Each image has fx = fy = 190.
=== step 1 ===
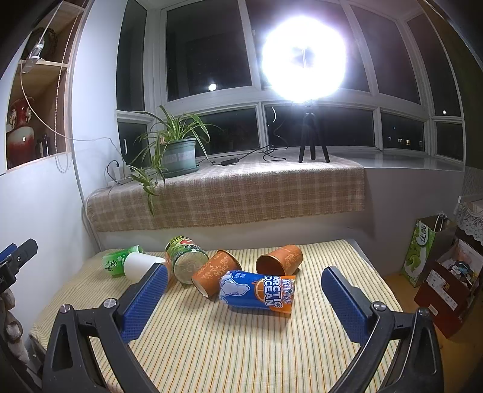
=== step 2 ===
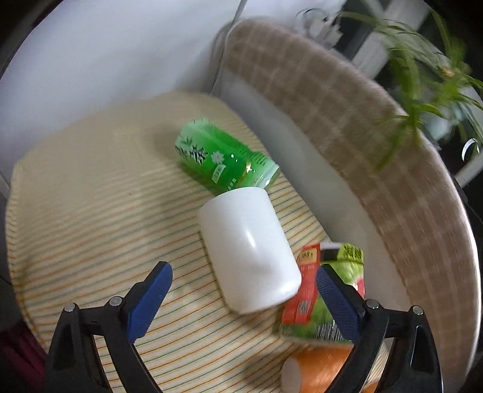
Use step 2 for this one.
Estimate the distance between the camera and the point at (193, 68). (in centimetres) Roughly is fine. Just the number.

34

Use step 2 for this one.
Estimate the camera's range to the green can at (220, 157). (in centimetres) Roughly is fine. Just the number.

18

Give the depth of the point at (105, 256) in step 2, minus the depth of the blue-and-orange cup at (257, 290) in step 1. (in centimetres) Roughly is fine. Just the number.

-13

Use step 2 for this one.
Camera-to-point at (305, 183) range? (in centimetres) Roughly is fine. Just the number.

30

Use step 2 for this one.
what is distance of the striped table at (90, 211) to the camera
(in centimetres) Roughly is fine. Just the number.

16

